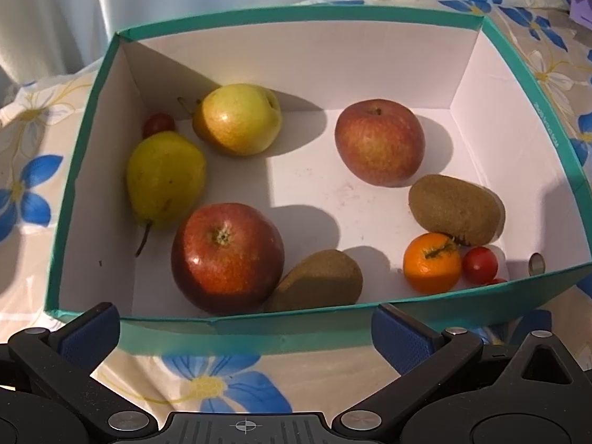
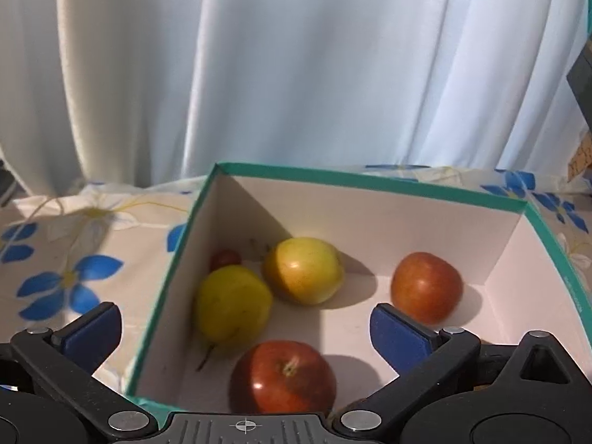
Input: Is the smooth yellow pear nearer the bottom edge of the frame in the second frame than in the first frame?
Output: Yes
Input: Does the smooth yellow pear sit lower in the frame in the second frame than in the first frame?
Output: Yes
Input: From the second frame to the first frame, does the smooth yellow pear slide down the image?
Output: No
